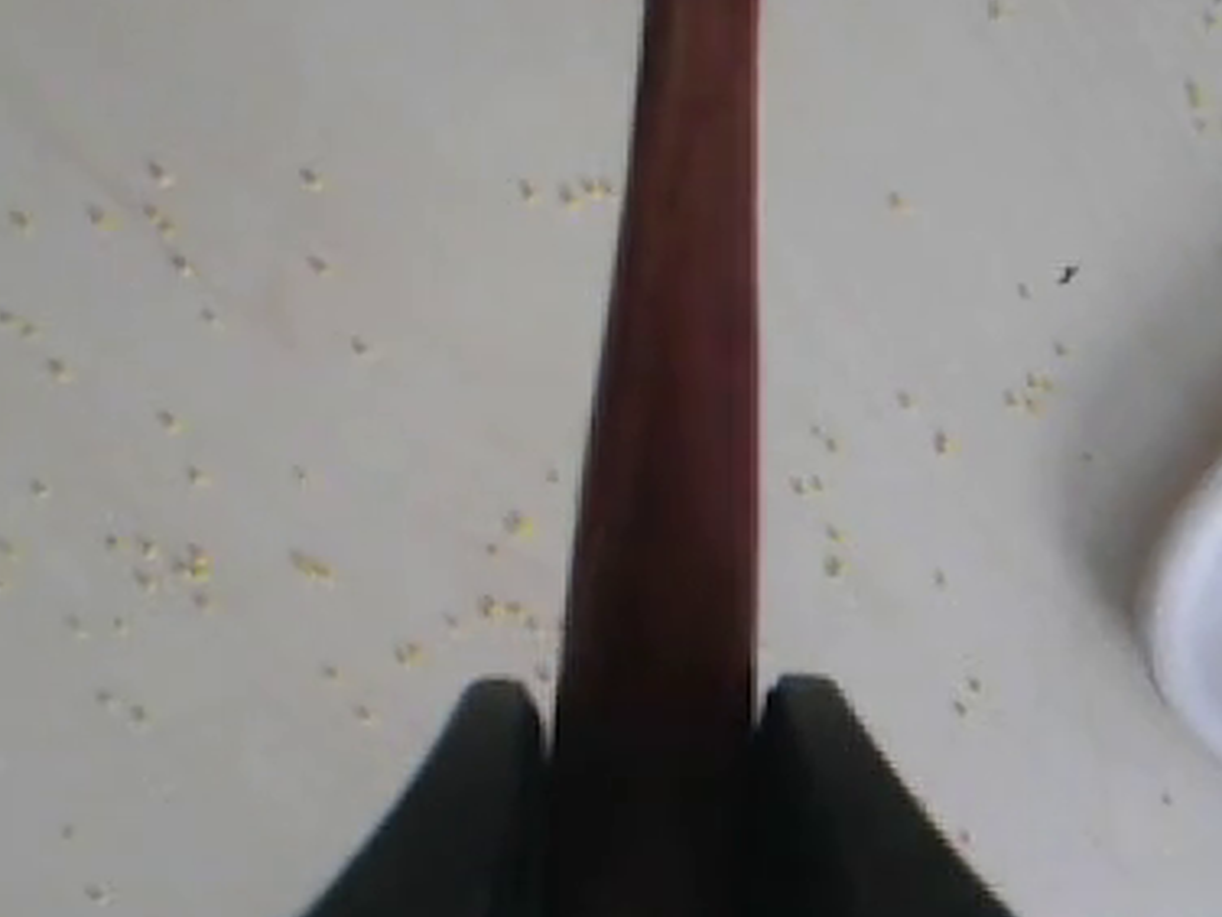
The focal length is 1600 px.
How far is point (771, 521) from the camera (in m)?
0.26
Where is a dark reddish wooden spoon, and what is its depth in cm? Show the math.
Location: (658, 651)
Edge pixels: (601, 371), (756, 380)
Size in pixels = sqrt((756 - 601)**2 + (380 - 371)**2) = 155 px
Actual size ~ 1.1 cm
Depth = focal length * actual size / size in pixels = 1600 * 1.1 / 155 = 11.4 cm
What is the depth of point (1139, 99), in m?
0.26
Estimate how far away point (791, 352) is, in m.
0.25
